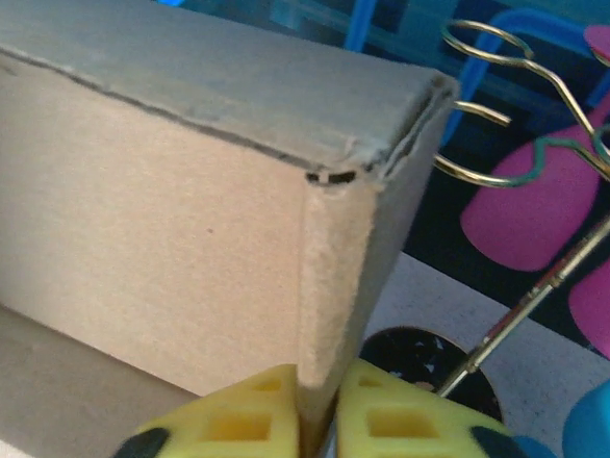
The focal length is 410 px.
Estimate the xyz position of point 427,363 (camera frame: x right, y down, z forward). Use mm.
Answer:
(121, 133, 398)

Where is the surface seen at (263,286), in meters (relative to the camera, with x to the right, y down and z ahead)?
(-0.011, 0.016, 0.113)

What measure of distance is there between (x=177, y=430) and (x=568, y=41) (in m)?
0.384

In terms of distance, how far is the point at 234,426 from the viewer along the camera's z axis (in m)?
0.072

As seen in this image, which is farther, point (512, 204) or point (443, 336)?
point (443, 336)

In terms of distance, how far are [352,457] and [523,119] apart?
38.7 centimetres

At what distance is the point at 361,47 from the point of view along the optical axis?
398 millimetres

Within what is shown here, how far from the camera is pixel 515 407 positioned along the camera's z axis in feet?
1.330

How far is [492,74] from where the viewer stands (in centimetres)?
35.6

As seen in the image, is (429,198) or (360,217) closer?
(360,217)

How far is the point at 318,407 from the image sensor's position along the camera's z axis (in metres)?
0.072

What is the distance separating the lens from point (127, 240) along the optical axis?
0.388ft

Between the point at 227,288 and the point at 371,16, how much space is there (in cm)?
34.7

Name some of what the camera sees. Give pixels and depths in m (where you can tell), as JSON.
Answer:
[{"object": "box", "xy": [153, 209], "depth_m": 0.109}, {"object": "gold wire stand", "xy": [560, 87]}, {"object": "black disc", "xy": [412, 359], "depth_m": 0.398}]

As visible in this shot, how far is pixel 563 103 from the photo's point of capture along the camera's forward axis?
1.125 feet

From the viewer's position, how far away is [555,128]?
0.357 metres

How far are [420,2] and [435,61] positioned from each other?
52 mm

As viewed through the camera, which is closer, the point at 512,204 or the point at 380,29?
the point at 512,204
